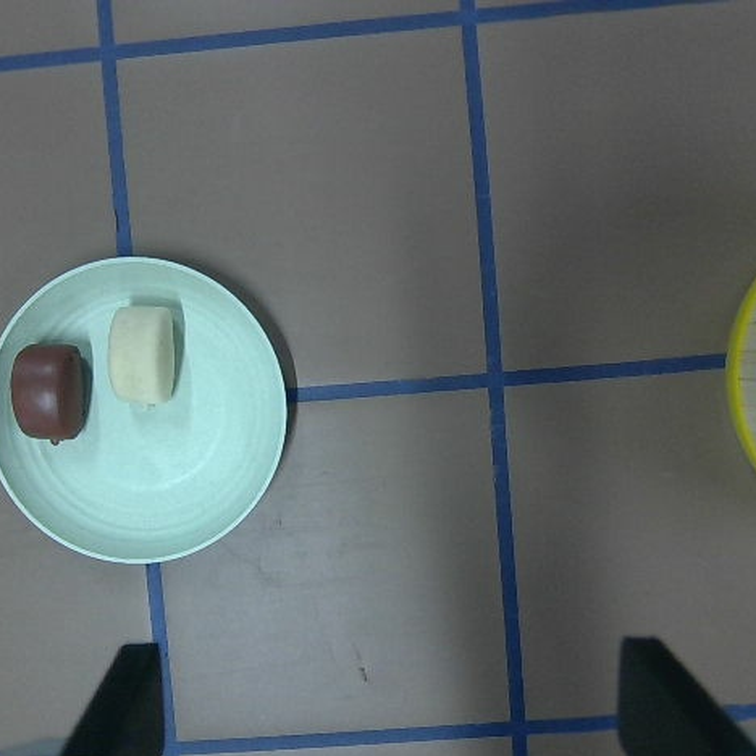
Is the fingertip distance to the pale green plate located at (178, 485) shorter than 580 mm? True or false?
=> true
To get the tool pointing straight at the dark reddish-brown bun located at (49, 393), which way do I go and by how much? Roughly is fine.
=> 189 mm left; 22 mm up
What's the remaining forward stroke to the dark reddish-brown bun located at (49, 393)? Roughly is fine.
=> 318 mm
Along the gripper's pointing direction, how far is the fingertip plane from the cream-white bun located at (142, 356)? Roughly is fine.
=> 314 mm
Determine the lateral and vertical displacement of the end effector required to align it with the cream-white bun located at (142, 356) in the gripper's frame. Roughly is fine.
=> 128 mm left; 46 mm up
